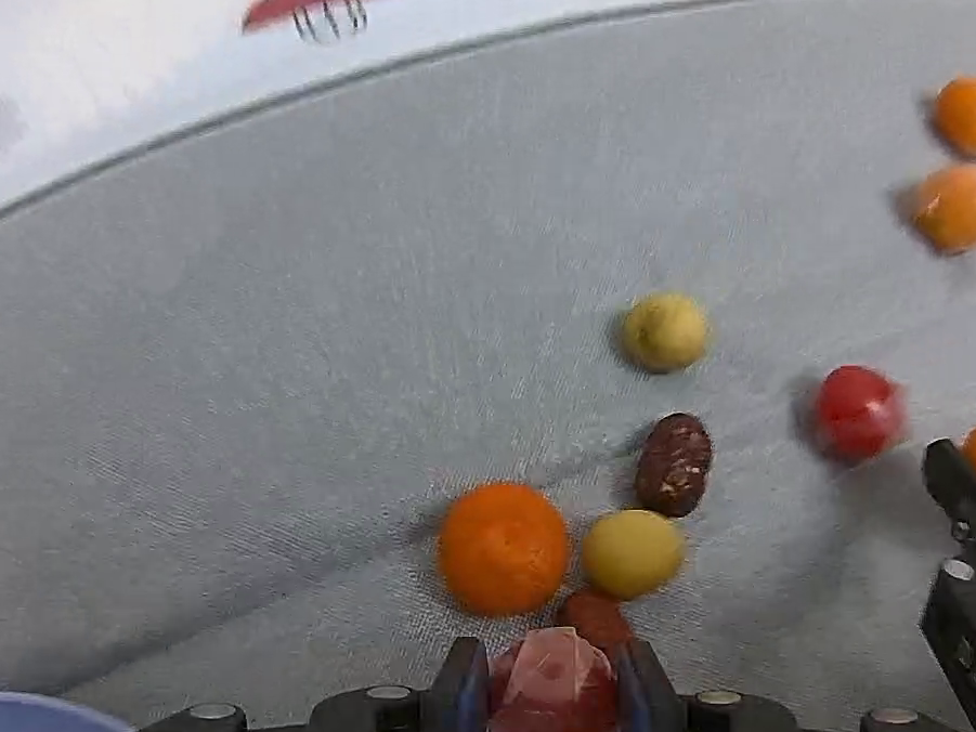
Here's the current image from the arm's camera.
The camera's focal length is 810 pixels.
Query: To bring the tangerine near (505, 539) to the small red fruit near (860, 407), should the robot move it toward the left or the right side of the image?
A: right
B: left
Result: A
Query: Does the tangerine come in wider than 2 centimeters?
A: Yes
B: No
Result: A
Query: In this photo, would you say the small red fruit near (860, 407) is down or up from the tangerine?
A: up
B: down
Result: A
